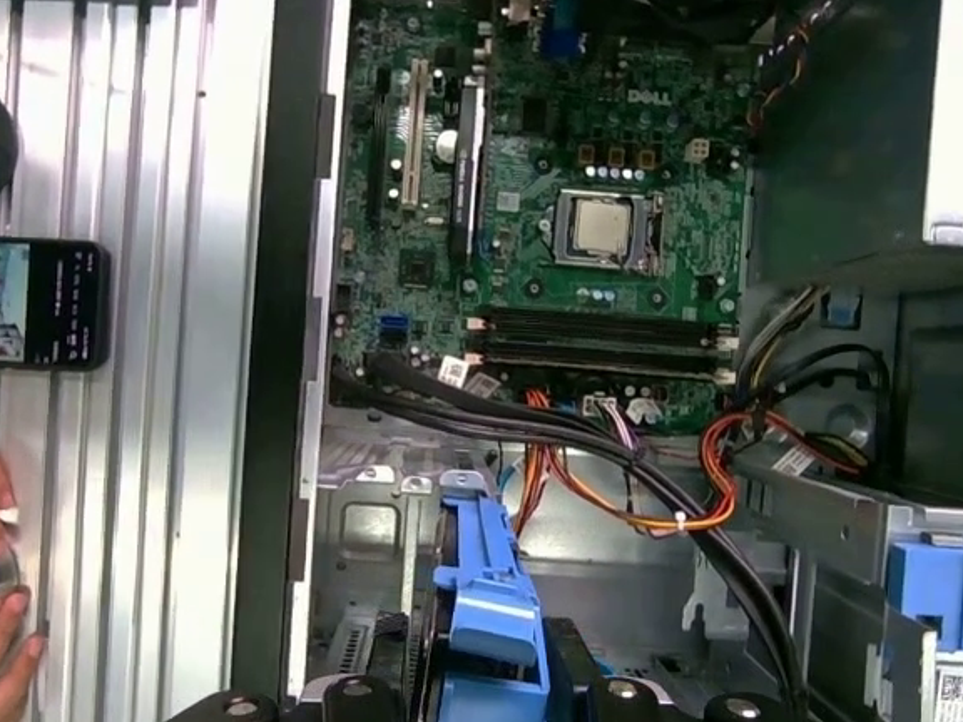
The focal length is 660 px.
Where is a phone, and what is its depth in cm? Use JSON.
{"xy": [7, 303], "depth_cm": 40.0}
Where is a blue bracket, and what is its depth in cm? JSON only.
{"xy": [497, 622], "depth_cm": 12.3}
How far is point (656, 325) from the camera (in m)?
0.395
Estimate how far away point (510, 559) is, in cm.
16.8
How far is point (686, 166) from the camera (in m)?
0.398
